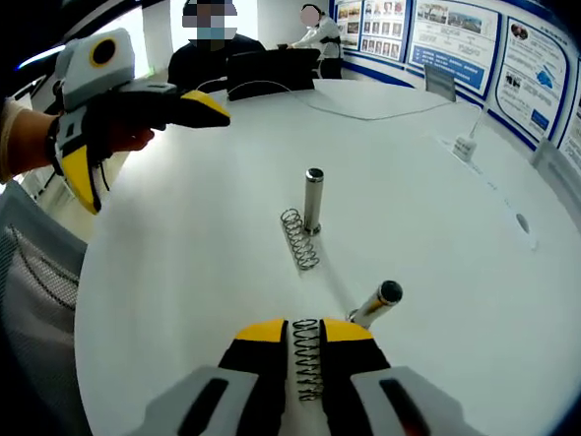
> Tell me how far into the scene the held spring located at (305, 360) sits, measured from the camera. Answer in inches.
4.1
> How far away does pixel (423, 222) sit from the point where this was shot, in inches?
6.8
> Looking at this photo, what's the depth of pixel (353, 231), in inches?
6.6
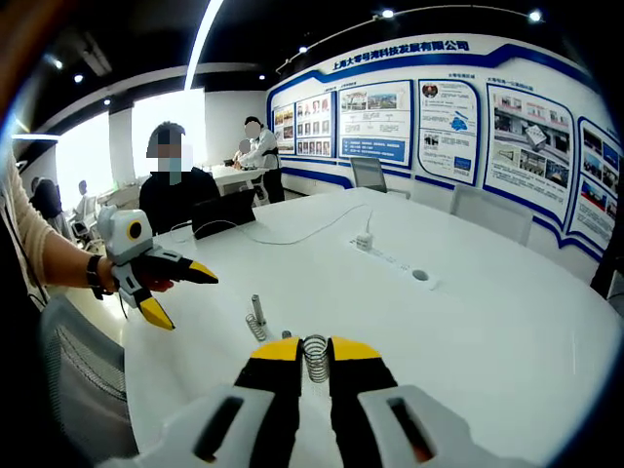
> Tell me how far into the scene the laptop located at (225, 215) sits, measured from the camera. Answer in inches.
25.0
> How far away does the table located at (224, 278) sit from the point where this was shot, in inches?
16.0
> Looking at this photo, what's the depth of pixel (315, 87), in inches?
106.4
